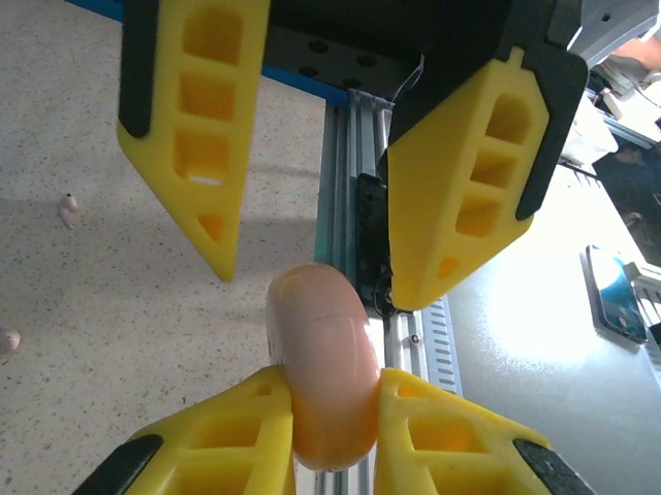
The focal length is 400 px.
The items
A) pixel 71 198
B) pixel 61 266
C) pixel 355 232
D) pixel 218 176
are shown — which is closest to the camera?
pixel 218 176

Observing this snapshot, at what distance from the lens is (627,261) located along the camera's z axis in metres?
0.707

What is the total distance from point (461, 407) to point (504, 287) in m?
0.515

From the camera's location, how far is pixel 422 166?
111mm

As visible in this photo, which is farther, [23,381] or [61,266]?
[61,266]

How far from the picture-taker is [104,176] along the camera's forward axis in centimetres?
40.0

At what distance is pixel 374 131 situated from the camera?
0.630 m

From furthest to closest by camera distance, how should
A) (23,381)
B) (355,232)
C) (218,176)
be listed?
(355,232) → (23,381) → (218,176)

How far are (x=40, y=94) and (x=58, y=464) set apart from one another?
0.374 meters

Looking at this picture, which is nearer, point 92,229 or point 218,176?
point 218,176

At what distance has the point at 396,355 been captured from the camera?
40.9 cm

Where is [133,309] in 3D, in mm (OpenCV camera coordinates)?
(-166, 53, 337)

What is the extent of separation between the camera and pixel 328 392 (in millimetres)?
75

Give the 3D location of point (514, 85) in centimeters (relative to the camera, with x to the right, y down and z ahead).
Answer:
(4.2, -3.7, 9.0)

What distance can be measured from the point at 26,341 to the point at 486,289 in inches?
19.16

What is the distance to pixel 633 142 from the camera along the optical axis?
1.104m

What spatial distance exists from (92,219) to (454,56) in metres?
0.367

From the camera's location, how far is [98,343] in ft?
1.023

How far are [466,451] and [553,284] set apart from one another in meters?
0.602

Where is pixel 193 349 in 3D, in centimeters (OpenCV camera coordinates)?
(-11.5, 8.6, 33.7)

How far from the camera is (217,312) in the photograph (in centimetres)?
36.4

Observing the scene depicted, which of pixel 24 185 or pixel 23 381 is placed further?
pixel 24 185

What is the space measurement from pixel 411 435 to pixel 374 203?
1.463 feet
